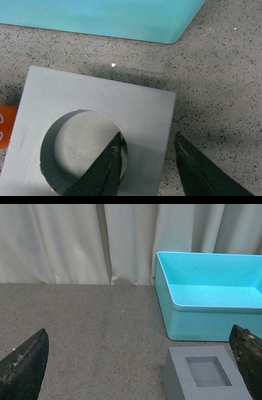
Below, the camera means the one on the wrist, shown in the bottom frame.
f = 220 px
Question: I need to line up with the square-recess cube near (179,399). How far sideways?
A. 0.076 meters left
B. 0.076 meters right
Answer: B

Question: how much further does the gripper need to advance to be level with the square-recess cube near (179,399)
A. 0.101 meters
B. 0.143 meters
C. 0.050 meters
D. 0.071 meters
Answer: A

